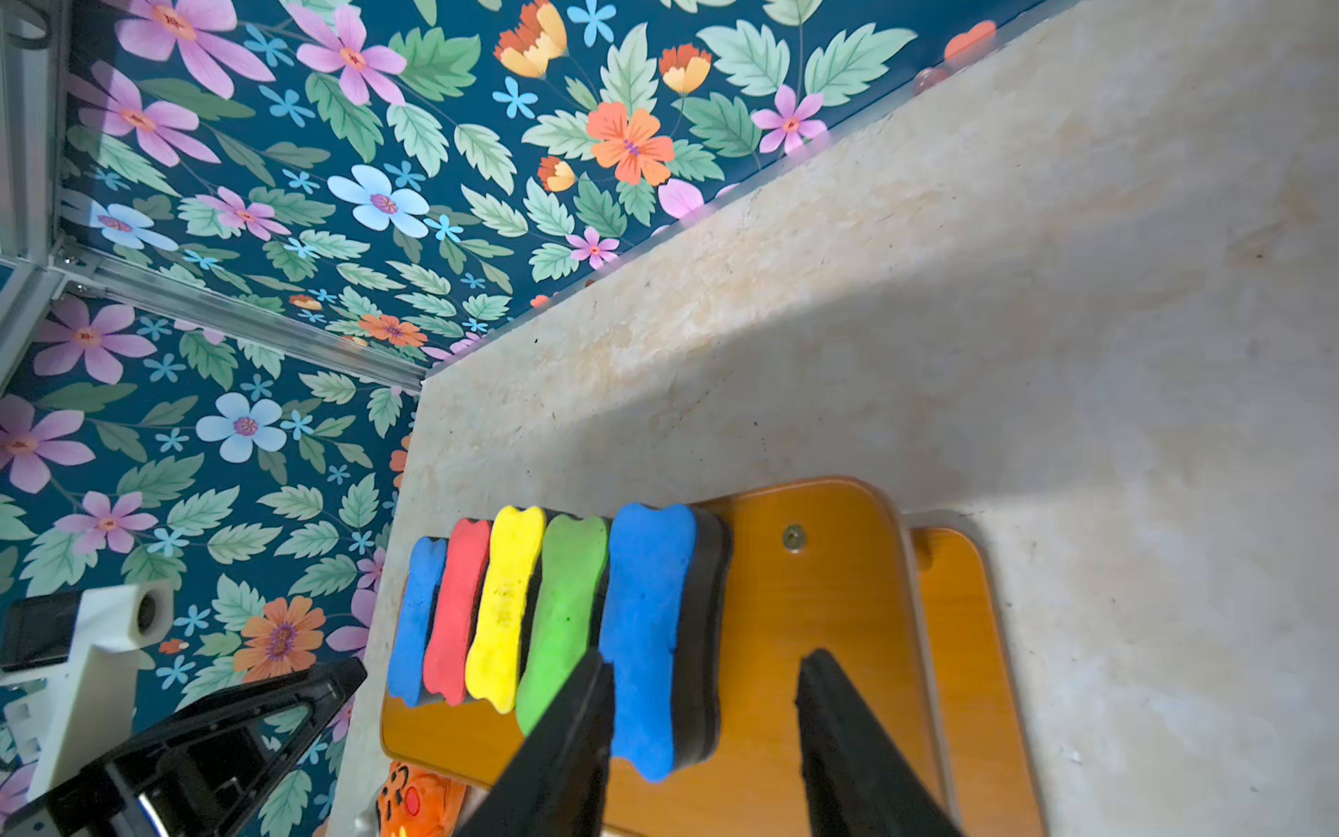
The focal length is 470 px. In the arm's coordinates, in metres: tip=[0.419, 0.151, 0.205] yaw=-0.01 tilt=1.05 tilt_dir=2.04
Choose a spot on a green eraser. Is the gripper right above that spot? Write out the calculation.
Green eraser: pixel (574, 559)
Spot straight below the gripper: (934, 651)
Gap right in the image: about -0.077 m
Gap up in the image: about 0.029 m
Image right, in the arm's axes = (cos(yaw), sin(yaw)) = (cos(-0.01), sin(-0.01)) = (1.000, -0.010)
Image up, in the arm's axes = (-sin(yaw), cos(yaw)) = (0.010, 1.000)
Move = gap right * image right + gap up * image up = -0.077 * (1.000, -0.010) + 0.029 * (0.010, 1.000) = (-0.077, 0.030) m
Goal = tip + move = (0.419, 0.151) + (-0.077, 0.030) = (0.342, 0.181) m
Length of the move = sqrt((-0.077)^2 + 0.030^2) = 0.083 m
Lined up (within 0.02 m)? 0.083 >= 0.02, so no
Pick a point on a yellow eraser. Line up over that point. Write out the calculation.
Yellow eraser: pixel (518, 527)
Spot straight below the gripper: (934, 651)
Gap right in the image: about -0.114 m
Gap up in the image: about 0.044 m
Image right, in the arm's axes = (cos(yaw), sin(yaw)) = (cos(-0.01), sin(-0.01)) = (1.000, -0.010)
Image up, in the arm's axes = (-sin(yaw), cos(yaw)) = (0.010, 1.000)
Move = gap right * image right + gap up * image up = -0.114 * (1.000, -0.010) + 0.044 * (0.010, 1.000) = (-0.114, 0.045) m
Goal = tip + move = (0.419, 0.151) + (-0.114, 0.045) = (0.305, 0.196) m
Length of the move = sqrt((-0.114)^2 + 0.045^2) = 0.123 m
Lined up already (within 0.02 m)? 0.123 >= 0.02, so no
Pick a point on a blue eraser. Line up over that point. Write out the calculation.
Blue eraser: pixel (429, 550)
Spot straight below the gripper: (934, 651)
Gap right in the image: about -0.193 m
Gap up in the image: about 0.041 m
Image right, in the arm's axes = (cos(yaw), sin(yaw)) = (cos(-0.01), sin(-0.01)) = (1.000, -0.010)
Image up, in the arm's axes = (-sin(yaw), cos(yaw)) = (0.010, 1.000)
Move = gap right * image right + gap up * image up = -0.193 * (1.000, -0.010) + 0.041 * (0.010, 1.000) = (-0.193, 0.043) m
Goal = tip + move = (0.419, 0.151) + (-0.193, 0.043) = (0.226, 0.194) m
Length of the move = sqrt((-0.193)^2 + 0.043^2) = 0.198 m
Lined up already (within 0.02 m)? 0.198 >= 0.02, so no
